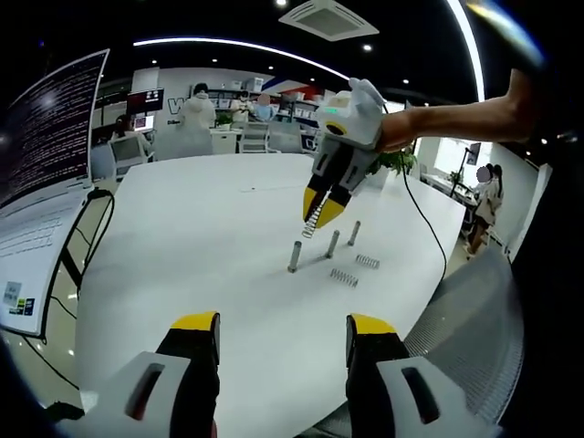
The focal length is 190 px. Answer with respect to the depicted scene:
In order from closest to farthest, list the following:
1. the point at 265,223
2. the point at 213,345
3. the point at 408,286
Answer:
the point at 213,345
the point at 408,286
the point at 265,223

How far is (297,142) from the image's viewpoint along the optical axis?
231.3 cm

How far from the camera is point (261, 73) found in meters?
4.562

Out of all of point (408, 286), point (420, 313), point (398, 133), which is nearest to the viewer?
point (398, 133)

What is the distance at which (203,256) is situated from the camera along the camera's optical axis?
324 millimetres

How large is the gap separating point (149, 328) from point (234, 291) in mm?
144

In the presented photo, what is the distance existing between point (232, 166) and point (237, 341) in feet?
2.639

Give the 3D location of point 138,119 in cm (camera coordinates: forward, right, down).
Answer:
(208.9, -246.1, -178.3)

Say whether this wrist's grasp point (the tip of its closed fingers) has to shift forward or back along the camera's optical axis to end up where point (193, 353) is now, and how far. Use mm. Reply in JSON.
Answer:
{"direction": "back", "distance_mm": 58}

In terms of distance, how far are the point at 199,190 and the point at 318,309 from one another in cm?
51.7

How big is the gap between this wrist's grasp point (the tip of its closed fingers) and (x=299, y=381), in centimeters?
12.9

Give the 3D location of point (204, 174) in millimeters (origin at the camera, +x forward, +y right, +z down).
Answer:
(716, -336, -216)

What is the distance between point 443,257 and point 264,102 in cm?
568.0

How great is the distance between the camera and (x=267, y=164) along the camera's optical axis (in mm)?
965

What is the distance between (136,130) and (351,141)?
3.527 metres

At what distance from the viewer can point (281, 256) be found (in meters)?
0.360

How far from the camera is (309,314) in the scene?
258 mm

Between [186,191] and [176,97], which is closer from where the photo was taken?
[186,191]

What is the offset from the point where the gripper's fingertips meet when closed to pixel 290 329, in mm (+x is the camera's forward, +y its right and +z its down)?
(116, 1, 77)

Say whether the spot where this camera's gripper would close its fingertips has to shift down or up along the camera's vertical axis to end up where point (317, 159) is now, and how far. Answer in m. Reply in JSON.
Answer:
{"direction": "up", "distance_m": 0.158}

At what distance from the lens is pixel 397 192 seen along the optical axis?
937mm

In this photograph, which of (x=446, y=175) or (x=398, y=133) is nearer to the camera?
(x=398, y=133)

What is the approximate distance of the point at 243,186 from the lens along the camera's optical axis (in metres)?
0.639

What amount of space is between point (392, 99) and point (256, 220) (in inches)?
268.54

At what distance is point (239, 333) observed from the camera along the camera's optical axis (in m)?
0.215

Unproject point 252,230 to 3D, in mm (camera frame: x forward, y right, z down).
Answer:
(421, -77, 6)

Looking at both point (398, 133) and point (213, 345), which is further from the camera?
point (398, 133)
